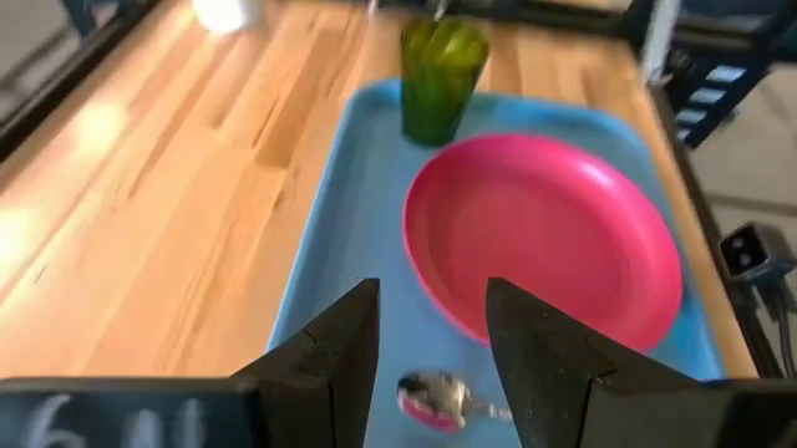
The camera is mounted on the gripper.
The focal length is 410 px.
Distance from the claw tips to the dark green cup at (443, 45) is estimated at thirty-seven centimetres.
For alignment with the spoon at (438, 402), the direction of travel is right.
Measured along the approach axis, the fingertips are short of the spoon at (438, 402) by fourteen centimetres.
